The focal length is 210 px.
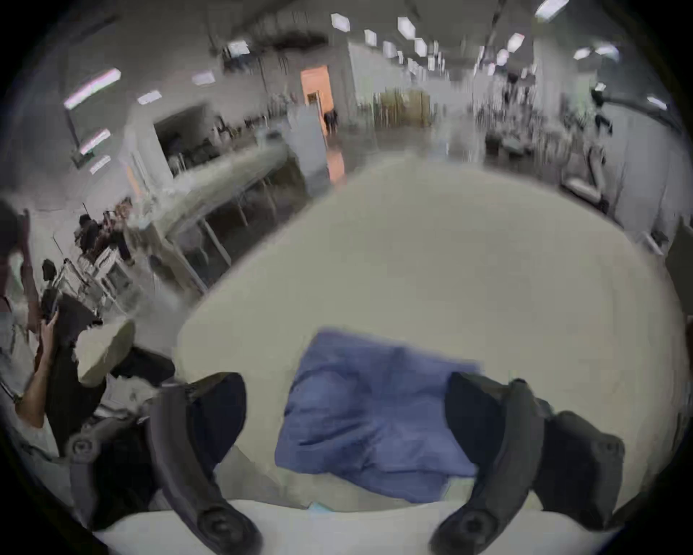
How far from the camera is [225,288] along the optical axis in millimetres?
412

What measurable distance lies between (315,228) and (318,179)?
2.14 m

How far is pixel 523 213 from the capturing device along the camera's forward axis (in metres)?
0.47

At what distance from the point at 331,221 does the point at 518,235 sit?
0.51 metres

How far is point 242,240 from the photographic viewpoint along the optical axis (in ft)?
5.67

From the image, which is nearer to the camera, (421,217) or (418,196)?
(421,217)

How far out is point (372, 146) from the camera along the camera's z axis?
3.63 m

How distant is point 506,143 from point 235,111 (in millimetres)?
6948

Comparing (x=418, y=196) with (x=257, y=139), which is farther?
(x=257, y=139)

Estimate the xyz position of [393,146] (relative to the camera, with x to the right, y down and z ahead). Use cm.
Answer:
(94.8, -263.6, 351.9)

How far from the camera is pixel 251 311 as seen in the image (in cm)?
35.4

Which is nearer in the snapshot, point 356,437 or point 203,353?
point 356,437

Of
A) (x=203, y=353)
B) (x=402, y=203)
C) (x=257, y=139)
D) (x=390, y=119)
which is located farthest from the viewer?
(x=390, y=119)

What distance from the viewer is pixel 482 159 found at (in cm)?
271.7

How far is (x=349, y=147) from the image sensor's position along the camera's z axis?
3.79 m

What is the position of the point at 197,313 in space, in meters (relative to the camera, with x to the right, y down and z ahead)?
(-0.328, 0.079, 0.370)

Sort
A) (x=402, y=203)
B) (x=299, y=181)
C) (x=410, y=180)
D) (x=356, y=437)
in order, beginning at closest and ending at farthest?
(x=356, y=437), (x=402, y=203), (x=410, y=180), (x=299, y=181)

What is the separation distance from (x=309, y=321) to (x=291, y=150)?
162.5cm

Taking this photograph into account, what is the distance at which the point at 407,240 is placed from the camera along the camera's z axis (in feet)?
1.42

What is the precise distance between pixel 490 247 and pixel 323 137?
2.52 metres

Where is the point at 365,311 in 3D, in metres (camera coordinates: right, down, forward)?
(0.030, 0.053, 0.320)

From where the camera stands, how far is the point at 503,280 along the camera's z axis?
1.023 feet

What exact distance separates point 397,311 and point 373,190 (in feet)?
1.64
